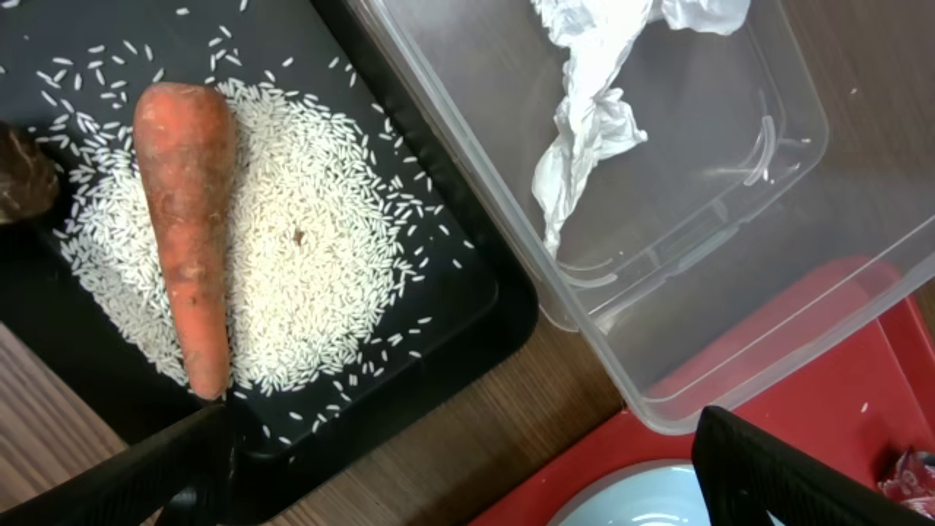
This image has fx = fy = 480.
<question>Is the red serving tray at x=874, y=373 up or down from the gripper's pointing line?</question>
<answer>Down</answer>
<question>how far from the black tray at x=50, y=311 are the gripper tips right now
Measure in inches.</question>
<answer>9 inches</answer>
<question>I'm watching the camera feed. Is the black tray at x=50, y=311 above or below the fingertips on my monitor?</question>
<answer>Above</answer>
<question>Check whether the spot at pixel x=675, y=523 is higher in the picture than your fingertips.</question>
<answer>Nope</answer>
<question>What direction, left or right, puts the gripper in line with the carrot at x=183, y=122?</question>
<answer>Left</answer>
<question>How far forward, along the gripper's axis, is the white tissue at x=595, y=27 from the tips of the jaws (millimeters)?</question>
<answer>157 millimeters</answer>
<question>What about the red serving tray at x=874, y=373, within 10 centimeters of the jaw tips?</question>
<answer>Nope</answer>
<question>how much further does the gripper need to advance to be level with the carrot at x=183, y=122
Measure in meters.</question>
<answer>0.12 meters</answer>
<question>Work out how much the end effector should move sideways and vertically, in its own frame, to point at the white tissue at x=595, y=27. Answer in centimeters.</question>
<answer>Right 6 centimeters and up 7 centimeters</answer>
